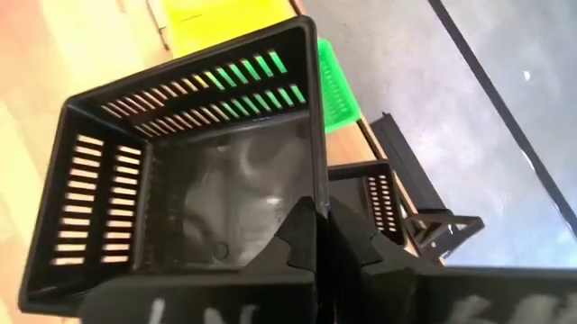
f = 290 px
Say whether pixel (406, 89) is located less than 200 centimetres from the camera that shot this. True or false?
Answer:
true
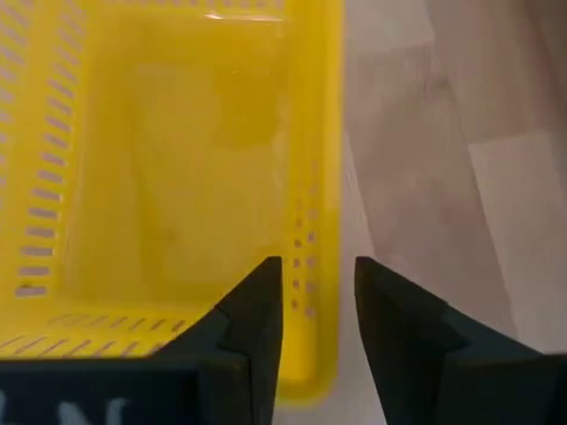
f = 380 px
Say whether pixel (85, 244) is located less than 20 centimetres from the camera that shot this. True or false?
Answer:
true
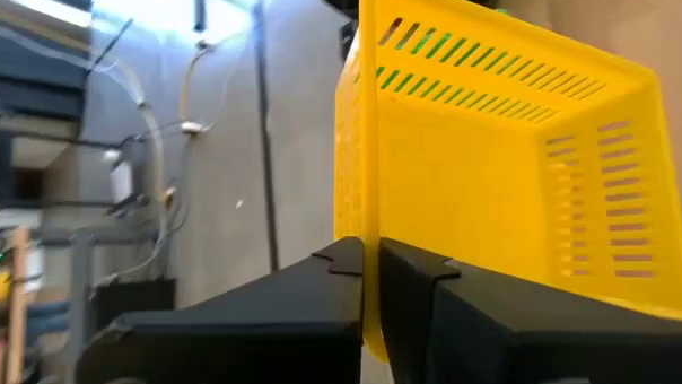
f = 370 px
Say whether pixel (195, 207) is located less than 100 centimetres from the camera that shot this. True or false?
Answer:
false
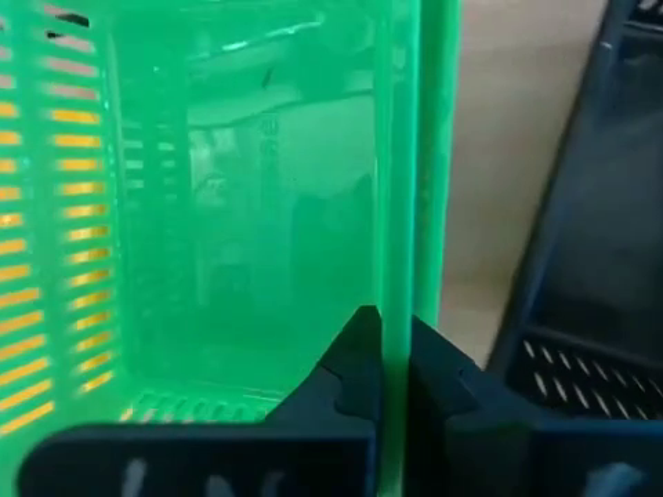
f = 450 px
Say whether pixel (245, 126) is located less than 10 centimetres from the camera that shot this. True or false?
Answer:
false
